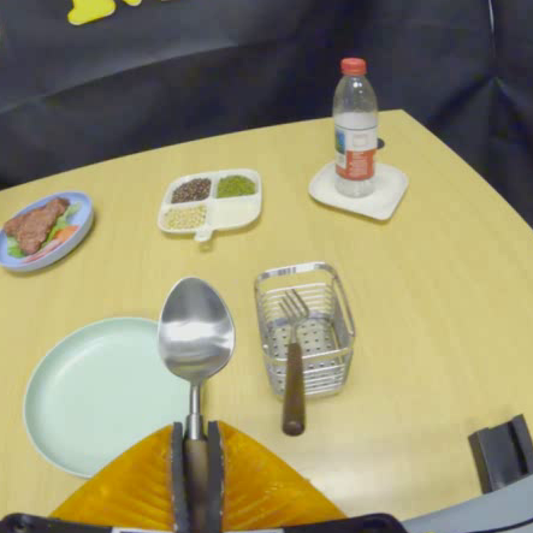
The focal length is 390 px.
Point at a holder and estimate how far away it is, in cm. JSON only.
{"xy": [305, 329], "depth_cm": 37.6}
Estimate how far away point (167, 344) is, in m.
0.155
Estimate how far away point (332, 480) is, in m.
0.259
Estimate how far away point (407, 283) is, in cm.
40.2
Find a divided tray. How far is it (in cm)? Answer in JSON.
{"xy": [209, 202], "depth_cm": 58.4}
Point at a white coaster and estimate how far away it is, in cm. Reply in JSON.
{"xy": [380, 201], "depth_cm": 50.8}
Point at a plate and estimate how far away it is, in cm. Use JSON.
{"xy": [92, 392], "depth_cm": 37.2}
